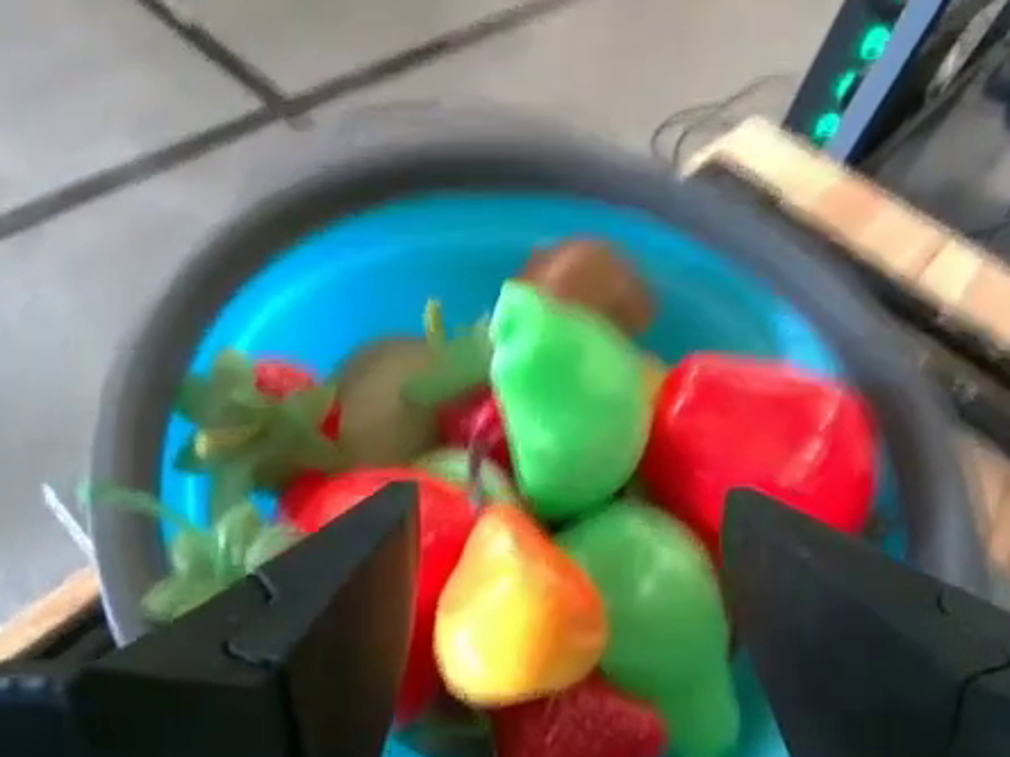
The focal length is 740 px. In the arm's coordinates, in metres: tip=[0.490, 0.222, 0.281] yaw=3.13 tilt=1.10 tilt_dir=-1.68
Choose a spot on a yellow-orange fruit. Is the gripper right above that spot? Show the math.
Yellow-orange fruit: pixel (524, 605)
Spot straight below the gripper: (543, 597)
Offset right in the image ≈ -0.003 m
Offset up in the image ≈ -0.001 m
Image right, in the arm's axes = (cos(yaw), sin(yaw)) = (cos(3.13), sin(3.13)) = (-1.000, 0.012)
Image up, in the arm's axes = (-sin(yaw), cos(yaw)) = (-0.012, -1.000)
Move = offset right × image right + offset up × image up = -0.003 × (-1.000, 0.012) + (-0.001) × (-0.012, -1.000) = (0.003, 0.001) m
New position = tip + move = (0.490, 0.222) + (0.003, 0.001) = (0.493, 0.223) m
Distance to move = √(0.003² + 0.001²) = 0.003 m
Lined up (within 0.02 m)? 0.003 < 0.02, so yes
